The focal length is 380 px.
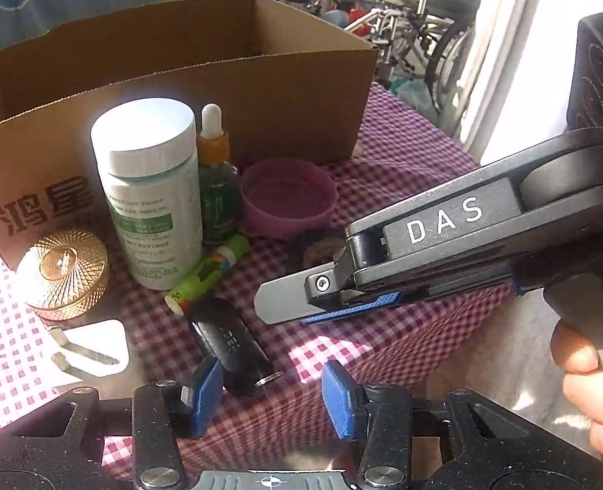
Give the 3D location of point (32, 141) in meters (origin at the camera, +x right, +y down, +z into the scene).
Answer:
(-0.143, -0.060, 0.163)

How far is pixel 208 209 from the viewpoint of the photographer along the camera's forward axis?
0.723 ft

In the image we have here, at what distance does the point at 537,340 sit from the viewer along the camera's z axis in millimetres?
272

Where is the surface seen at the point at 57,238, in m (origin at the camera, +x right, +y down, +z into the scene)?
(-0.135, -0.006, 0.180)

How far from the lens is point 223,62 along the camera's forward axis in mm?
199

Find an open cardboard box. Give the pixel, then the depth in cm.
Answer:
(157, 81), 18.5 cm

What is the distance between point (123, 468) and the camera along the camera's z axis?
146 mm

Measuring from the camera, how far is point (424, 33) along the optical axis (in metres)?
1.095

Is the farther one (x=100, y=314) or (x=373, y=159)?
(x=373, y=159)

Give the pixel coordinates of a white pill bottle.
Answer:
(150, 192)

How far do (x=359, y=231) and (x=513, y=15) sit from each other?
45.69 inches

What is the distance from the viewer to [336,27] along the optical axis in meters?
0.281

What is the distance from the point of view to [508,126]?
1028 mm

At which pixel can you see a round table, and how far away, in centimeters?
(398, 157), 35.0 centimeters

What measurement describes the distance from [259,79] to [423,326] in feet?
0.606

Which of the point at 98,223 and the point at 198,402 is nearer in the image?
the point at 198,402

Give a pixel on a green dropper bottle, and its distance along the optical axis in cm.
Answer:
[219,187], 21.3 cm

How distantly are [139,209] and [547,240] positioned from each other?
0.539 feet

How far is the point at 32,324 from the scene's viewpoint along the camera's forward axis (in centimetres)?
18.3

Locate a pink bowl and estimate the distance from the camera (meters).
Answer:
(286, 197), 0.278 meters

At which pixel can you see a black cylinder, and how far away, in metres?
[234,343], 0.186 metres

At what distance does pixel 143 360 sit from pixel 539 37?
3.973 ft

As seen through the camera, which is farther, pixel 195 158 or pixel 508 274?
pixel 195 158
